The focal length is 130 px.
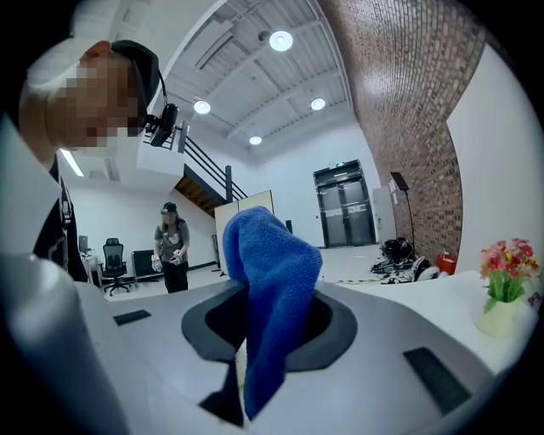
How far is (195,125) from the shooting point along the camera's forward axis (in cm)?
430.4

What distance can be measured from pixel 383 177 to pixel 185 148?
612.0cm

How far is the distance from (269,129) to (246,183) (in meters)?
3.09

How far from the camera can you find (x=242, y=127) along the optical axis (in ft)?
17.98

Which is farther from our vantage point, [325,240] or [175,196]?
[325,240]

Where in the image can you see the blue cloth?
(272, 281)

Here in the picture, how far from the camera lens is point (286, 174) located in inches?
234.10

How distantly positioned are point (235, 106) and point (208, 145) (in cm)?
197.7

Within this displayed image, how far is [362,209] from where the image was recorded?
168.03 inches

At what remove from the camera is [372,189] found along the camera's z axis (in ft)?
13.02

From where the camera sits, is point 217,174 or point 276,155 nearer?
point 217,174

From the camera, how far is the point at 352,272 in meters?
2.27

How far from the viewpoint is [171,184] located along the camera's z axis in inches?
115.39

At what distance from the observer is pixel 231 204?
3.05 meters

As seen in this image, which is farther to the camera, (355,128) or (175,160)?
(355,128)

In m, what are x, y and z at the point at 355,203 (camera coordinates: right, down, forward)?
(3.223, -0.382, 4.416)

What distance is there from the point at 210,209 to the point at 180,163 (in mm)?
2113

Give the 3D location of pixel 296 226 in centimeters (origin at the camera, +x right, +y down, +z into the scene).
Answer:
(108.4, 58.2, 563.8)
